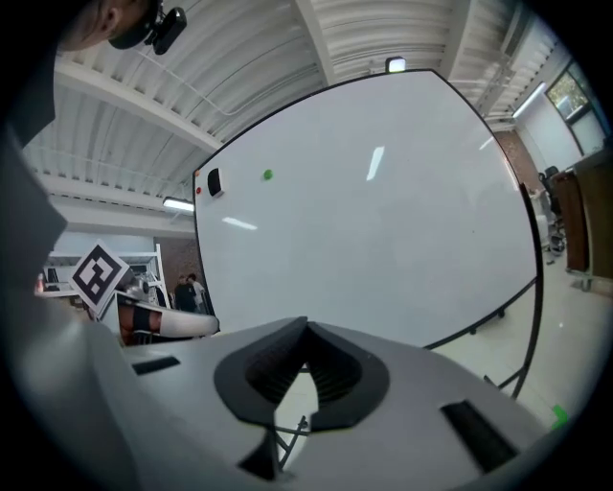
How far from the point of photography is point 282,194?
1.335 feet

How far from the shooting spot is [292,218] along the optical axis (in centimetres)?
39.3

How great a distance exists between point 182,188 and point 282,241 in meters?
2.809

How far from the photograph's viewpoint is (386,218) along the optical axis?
0.317 m

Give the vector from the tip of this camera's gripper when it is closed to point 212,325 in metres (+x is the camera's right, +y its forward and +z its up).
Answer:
(-0.117, 0.052, -0.056)

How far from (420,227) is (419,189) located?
0.317 ft

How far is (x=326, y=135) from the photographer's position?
0.373 meters

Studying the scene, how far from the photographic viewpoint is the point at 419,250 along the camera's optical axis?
29.0 cm

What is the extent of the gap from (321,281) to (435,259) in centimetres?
28.8

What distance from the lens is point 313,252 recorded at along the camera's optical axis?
37.0 centimetres

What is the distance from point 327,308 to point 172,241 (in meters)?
5.557

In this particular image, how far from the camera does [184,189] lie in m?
2.048

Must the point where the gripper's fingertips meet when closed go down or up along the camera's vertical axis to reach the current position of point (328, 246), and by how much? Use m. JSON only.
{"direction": "up", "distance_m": 0.044}

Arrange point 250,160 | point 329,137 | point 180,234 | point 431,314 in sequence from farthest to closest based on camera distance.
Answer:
point 180,234
point 250,160
point 329,137
point 431,314

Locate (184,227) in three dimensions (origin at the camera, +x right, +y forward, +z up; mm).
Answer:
(-2743, 2733, 358)

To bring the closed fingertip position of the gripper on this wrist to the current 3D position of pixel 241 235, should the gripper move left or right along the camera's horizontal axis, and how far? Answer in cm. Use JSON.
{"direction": "left", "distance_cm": 19.8}

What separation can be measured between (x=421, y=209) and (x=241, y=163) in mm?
585

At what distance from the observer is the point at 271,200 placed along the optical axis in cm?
41.7

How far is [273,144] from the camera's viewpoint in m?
0.430

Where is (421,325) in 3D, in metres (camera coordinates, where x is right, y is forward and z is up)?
(0.294, 0.277, -0.206)

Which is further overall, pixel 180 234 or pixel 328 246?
pixel 180 234

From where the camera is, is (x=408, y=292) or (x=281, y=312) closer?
(x=408, y=292)

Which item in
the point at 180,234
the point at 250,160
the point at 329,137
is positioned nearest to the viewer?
the point at 329,137

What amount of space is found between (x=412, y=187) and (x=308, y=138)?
1.072 feet

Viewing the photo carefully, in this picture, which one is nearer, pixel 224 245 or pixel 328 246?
pixel 328 246

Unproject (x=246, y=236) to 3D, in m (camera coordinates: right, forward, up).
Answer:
(-0.185, 0.441, 0.023)

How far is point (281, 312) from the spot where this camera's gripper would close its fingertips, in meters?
0.330
